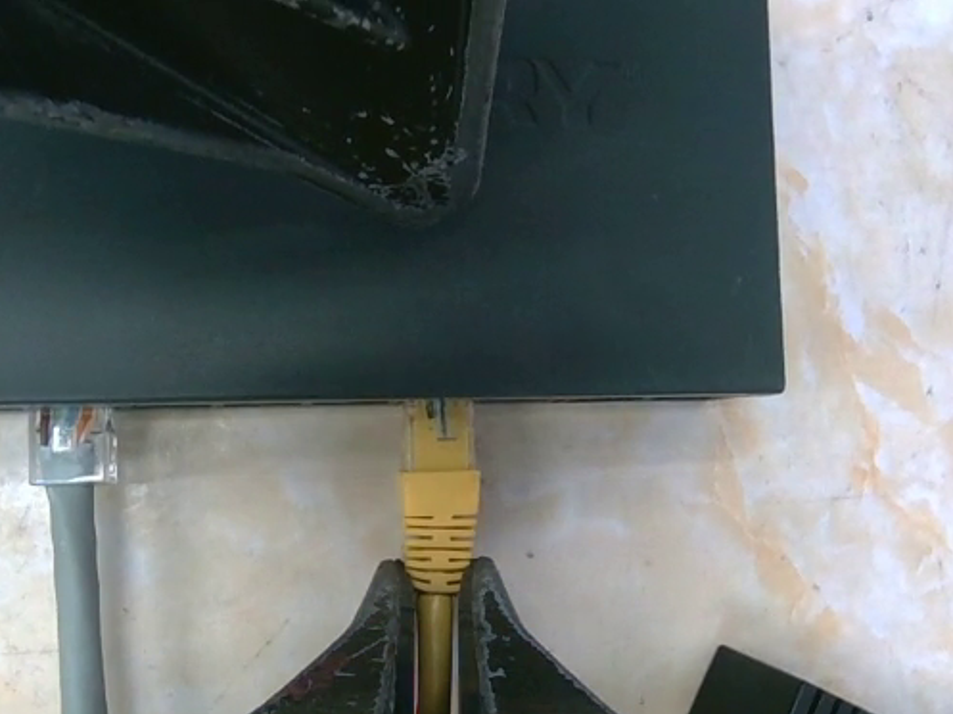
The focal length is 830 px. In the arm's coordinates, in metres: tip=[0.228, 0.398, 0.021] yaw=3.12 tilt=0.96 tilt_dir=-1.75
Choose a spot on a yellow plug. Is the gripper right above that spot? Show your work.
Yellow plug: pixel (440, 498)
Where the gripper would land: (438, 573)
Gap right in the image ≈ -0.003 m
Gap up in the image ≈ 0.014 m
Image right, in the arm's axes = (cos(yaw), sin(yaw)) = (cos(3.12), sin(3.12)) = (-1.000, 0.022)
Image up, in the arm's axes = (-sin(yaw), cos(yaw)) = (-0.022, -1.000)
Move = gap right × image right + gap up × image up = -0.003 × (-1.000, 0.022) + 0.014 × (-0.022, -1.000) = (0.003, -0.014) m
Target = tip + move = (0.228, 0.398) + (0.003, -0.014) = (0.231, 0.384) m
Distance to move = √(0.003² + (-0.014)²) = 0.014 m
Lined up (within 0.02 m)? 0.014 < 0.02, so yes
